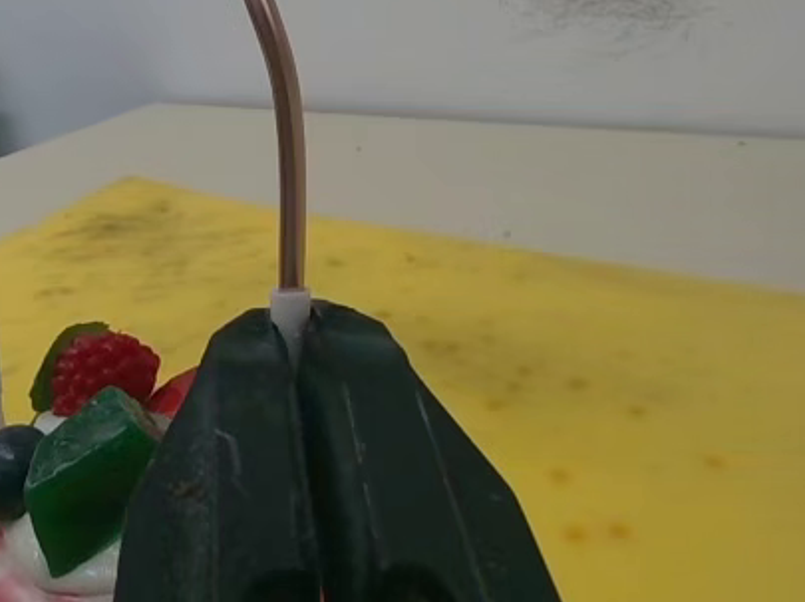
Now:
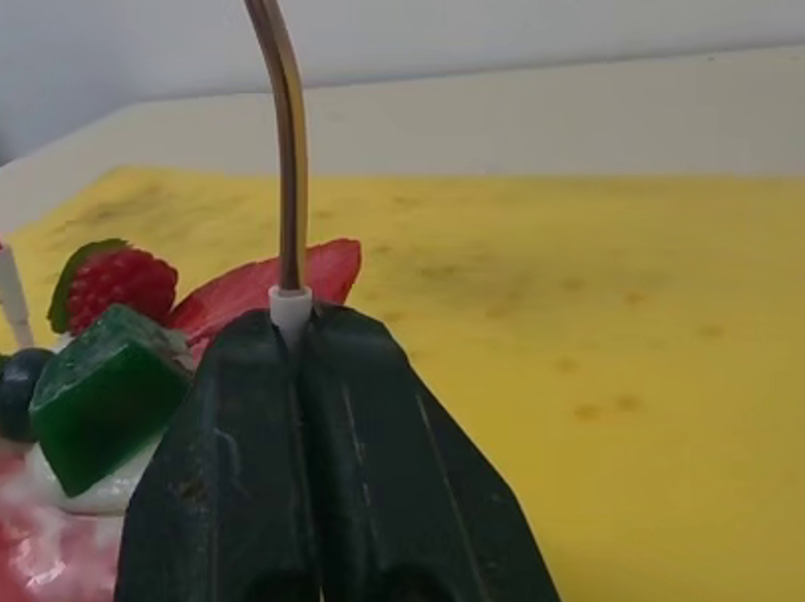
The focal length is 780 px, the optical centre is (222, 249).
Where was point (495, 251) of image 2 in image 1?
[501, 331]
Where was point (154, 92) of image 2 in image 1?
[176, 94]
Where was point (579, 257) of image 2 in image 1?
[586, 352]
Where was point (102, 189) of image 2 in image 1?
[111, 197]
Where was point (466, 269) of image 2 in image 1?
[469, 347]
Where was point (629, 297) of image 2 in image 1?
[632, 406]
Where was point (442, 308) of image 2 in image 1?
[440, 389]
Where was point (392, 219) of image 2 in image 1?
[400, 278]
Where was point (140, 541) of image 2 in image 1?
on the gripper
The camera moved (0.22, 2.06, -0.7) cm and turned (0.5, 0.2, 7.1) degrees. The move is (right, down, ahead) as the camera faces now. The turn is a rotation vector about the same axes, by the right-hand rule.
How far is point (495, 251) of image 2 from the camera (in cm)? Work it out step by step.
Match in image 1: (501, 331)
Lens distortion: small
Corrected for the turn = (501, 331) rotated by (-0.5, -0.2, -7.1) degrees = (507, 303)
Parallax in y = 303 - 251 = 52 px
Pixels from centre = 303 - 249 = 54 px
Depth = (focal length · move down - pixels from centre · move ahead) / parallax = (780 · 2.06 - 54 · (-0.7)) / 52 = (1606.8 - (-37.8)) / 52 = 1644.6 / 52 = 31.6 cm
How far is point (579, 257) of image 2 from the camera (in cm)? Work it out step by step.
Match in image 1: (586, 352)
Lens distortion: small
Corrected for the turn = (586, 352) rotated by (-0.5, -0.2, -7.1) degrees = (593, 313)
Parallax in y = 313 - 257 = 56 px
Pixels from centre = 313 - 249 = 64 px
Depth = (focal length · move down - pixels from centre · move ahead) / parallax = (780 · 2.06 - 64 · (-0.7)) / 56 = (1606.8 - (-44.8)) / 56 = 1651.6 / 56 = 29.5 cm
